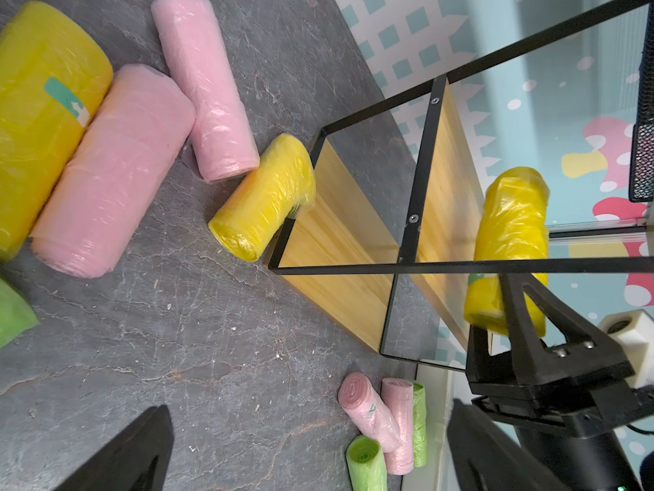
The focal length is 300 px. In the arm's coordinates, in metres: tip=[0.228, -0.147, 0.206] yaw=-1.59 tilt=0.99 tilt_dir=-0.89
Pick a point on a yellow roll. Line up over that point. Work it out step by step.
Yellow roll: pixel (510, 230)
Where the gripper would land: (108, 349)
Gap right in the picture ≈ 0.214 m
Gap up in the picture ≈ 0.085 m
Picture right, in the arm's axes = (cos(yaw), sin(yaw)) = (cos(-1.59), sin(-1.59)) = (-0.019, -1.000)
Picture up, in the arm's axes = (-sin(yaw), cos(yaw)) = (1.000, -0.019)
Move = gap right × picture right + gap up × picture up = 0.214 × (-0.019, -1.000) + 0.085 × (1.000, -0.019) = (0.081, -0.216) m
Target = tip + move = (0.228, -0.147) + (0.081, -0.216) = (0.309, -0.363) m
Distance to move = √(0.081² + (-0.216)²) = 0.231 m
Lined up before moving (within 0.02 m)? 0.231 ≥ 0.02, so no
